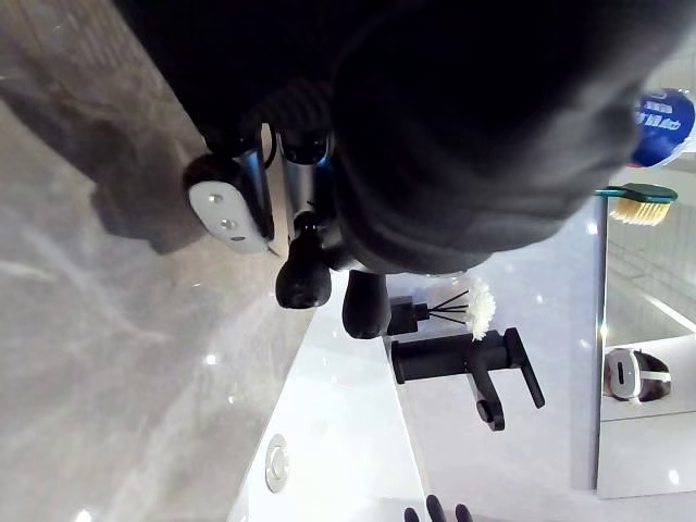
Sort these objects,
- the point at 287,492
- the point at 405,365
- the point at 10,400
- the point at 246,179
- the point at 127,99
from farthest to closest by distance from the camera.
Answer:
the point at 405,365 > the point at 287,492 > the point at 246,179 > the point at 127,99 > the point at 10,400

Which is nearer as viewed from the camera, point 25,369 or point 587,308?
point 25,369

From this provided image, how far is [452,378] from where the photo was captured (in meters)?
0.503

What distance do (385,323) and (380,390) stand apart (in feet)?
0.973

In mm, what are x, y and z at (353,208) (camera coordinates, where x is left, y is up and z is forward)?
(0, 13, 63)

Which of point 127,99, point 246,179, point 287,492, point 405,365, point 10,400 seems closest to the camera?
point 10,400

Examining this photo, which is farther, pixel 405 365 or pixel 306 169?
pixel 405 365

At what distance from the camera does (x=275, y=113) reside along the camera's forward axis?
0.069 meters

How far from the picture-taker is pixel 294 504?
0.346 metres

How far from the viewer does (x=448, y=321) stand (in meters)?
0.457

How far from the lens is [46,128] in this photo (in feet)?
0.158

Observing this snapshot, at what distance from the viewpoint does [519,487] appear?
0.580m

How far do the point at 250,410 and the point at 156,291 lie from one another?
1.54 inches

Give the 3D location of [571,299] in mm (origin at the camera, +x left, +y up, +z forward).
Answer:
(-285, -31, 430)

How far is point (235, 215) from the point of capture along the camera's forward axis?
9.1cm

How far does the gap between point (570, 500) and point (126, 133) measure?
0.795m

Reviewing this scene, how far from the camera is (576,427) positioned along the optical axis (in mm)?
515

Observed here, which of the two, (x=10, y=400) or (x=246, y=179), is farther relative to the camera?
(x=246, y=179)

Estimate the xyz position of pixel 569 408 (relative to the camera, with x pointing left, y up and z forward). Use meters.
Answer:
(-0.328, -0.203, 0.501)

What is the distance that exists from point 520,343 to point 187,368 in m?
0.435

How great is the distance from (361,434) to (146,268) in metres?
0.395

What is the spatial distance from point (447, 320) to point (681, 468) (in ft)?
1.557

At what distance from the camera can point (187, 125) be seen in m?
0.077
